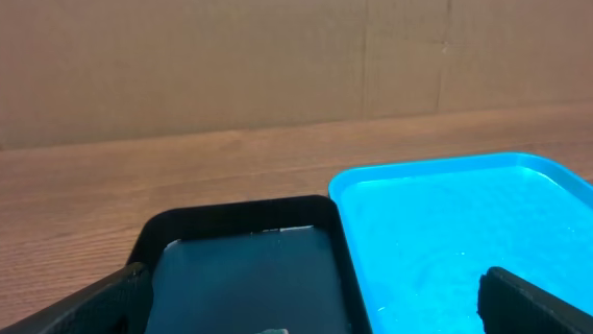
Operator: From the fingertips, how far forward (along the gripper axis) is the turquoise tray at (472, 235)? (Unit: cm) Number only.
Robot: 20.8
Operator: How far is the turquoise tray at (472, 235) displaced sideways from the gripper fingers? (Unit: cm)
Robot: right: 16.1
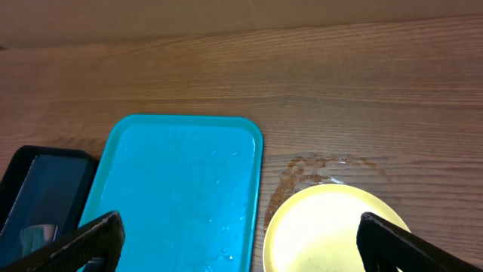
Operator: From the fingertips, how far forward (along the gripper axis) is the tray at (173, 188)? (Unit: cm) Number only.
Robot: 26.9
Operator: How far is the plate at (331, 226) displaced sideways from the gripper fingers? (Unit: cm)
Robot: right: 12.4
